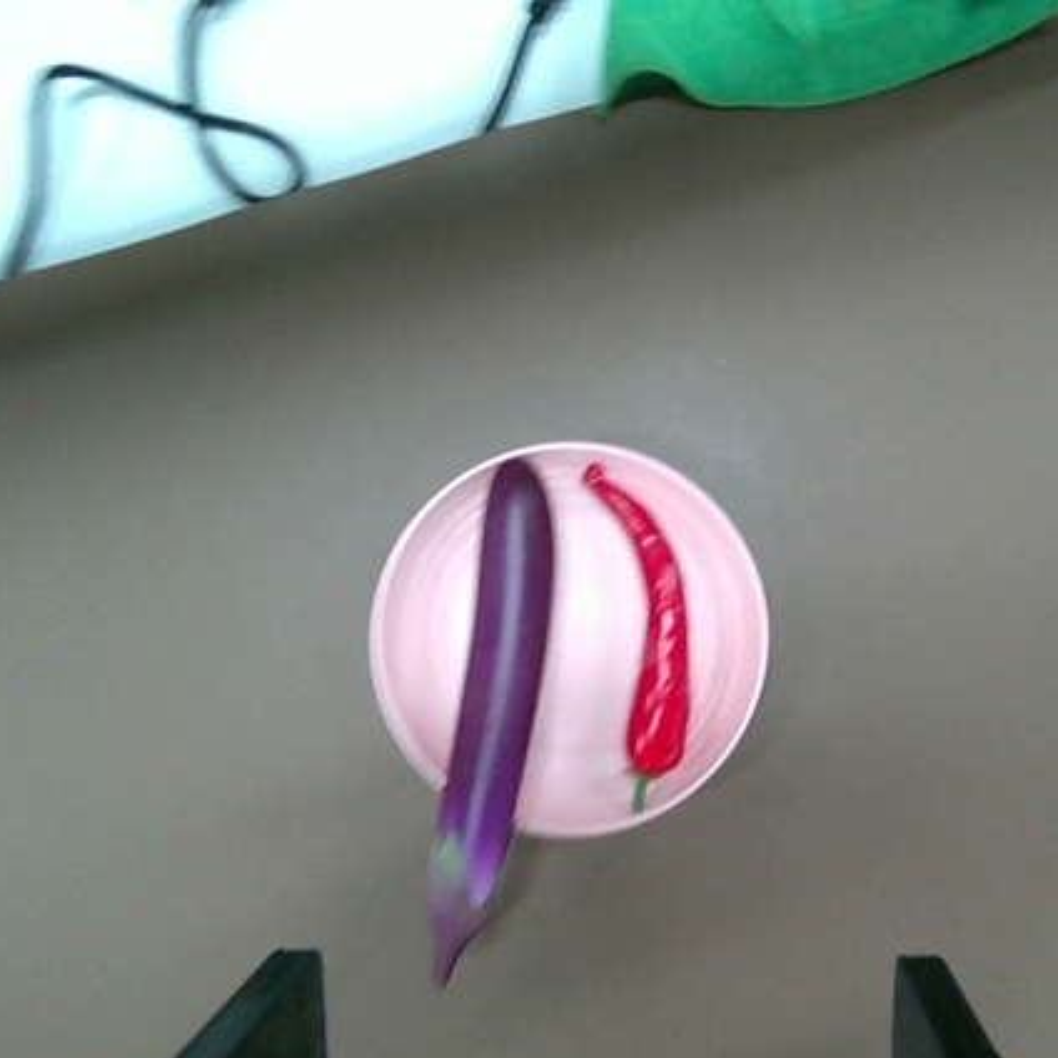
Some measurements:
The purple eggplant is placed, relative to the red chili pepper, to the left in this shot.
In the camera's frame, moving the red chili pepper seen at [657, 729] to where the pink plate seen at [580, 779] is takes 40 mm left, 26 mm down and 2 mm forward.
